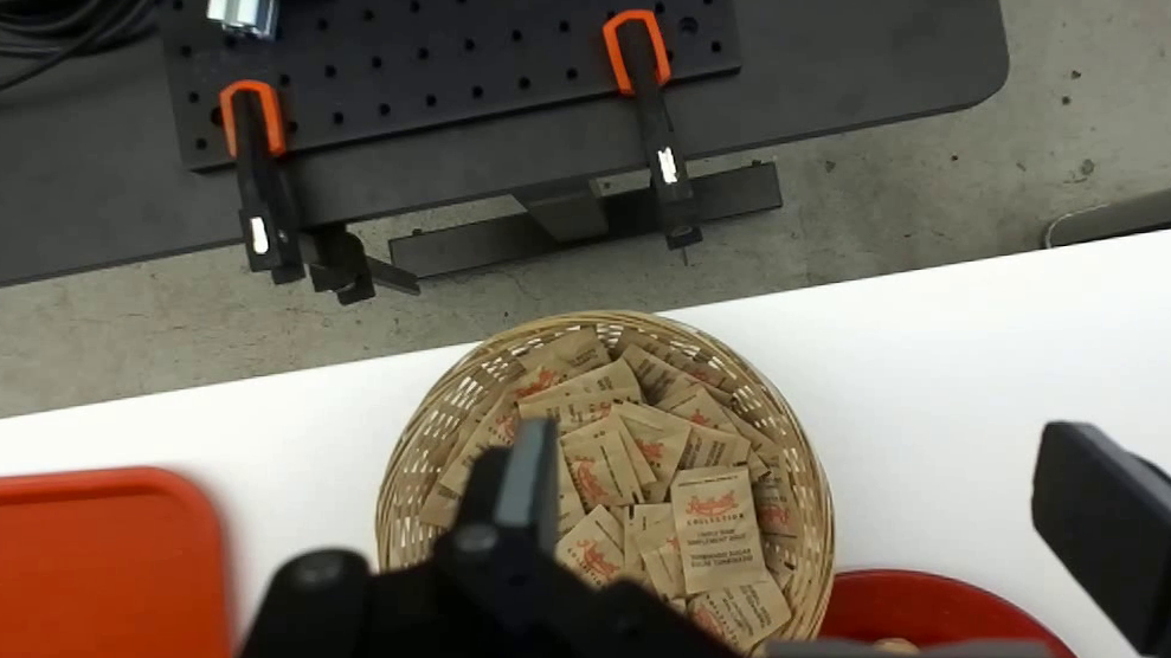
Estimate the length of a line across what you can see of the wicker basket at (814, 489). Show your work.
True size ~ 21.8 cm
Edge pixels: (412, 416), (832, 516)
Size in pixels = sqrt((832 - 412)**2 + (516 - 416)**2) = 432 px
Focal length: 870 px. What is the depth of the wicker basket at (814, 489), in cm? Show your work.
Depth = focal length * true size / size in pixels = 870 * 21.8 / 432 = 43.9 cm
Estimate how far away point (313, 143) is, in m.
0.467
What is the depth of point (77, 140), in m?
0.479
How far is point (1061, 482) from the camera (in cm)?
15.1
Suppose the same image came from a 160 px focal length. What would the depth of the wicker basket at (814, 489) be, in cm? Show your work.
Depth = focal length * true size / size in pixels = 160 * 21.8 / 432 = 8.1 cm
